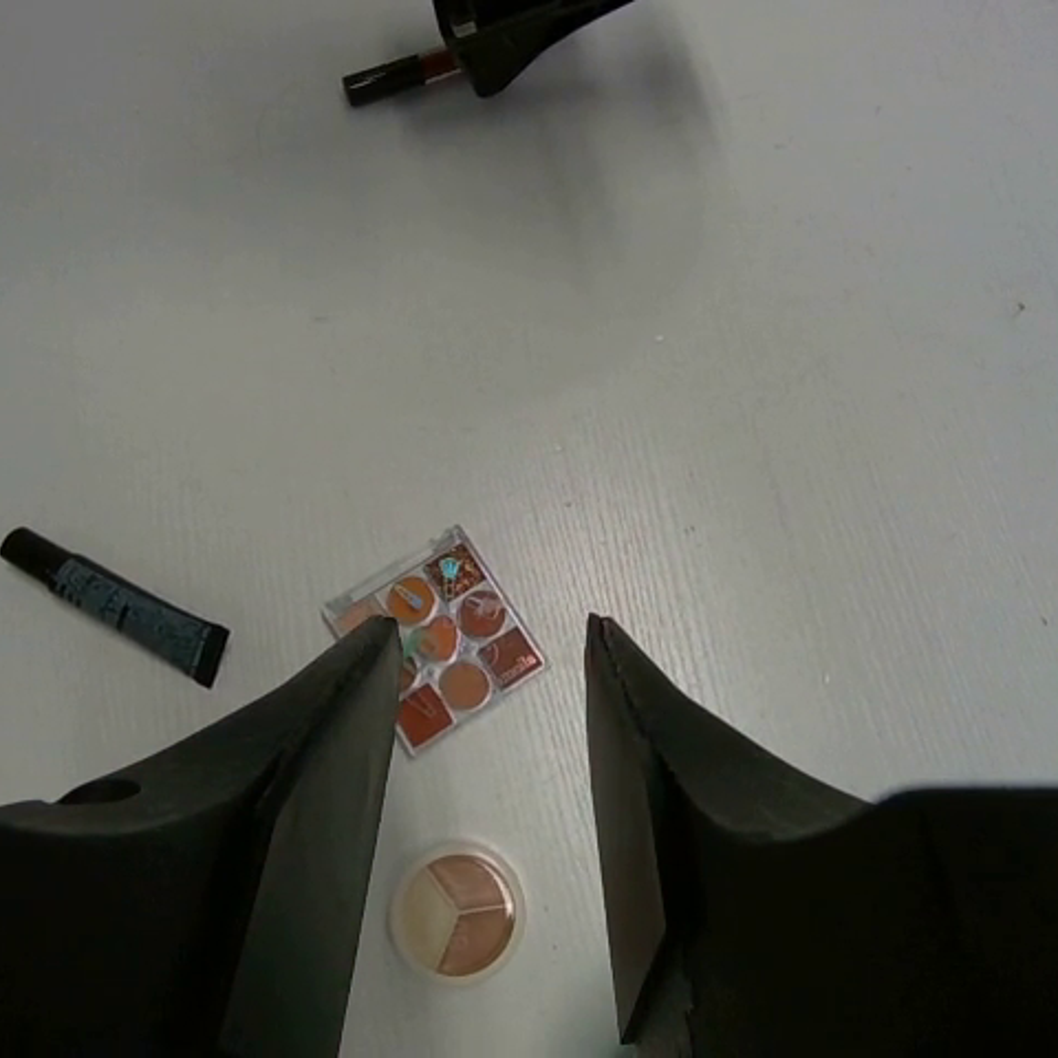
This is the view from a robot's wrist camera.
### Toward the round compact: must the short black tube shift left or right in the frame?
right

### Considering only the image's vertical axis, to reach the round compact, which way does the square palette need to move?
down

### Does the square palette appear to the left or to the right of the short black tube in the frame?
right

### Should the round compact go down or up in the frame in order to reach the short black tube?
up

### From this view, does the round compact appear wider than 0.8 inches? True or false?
True

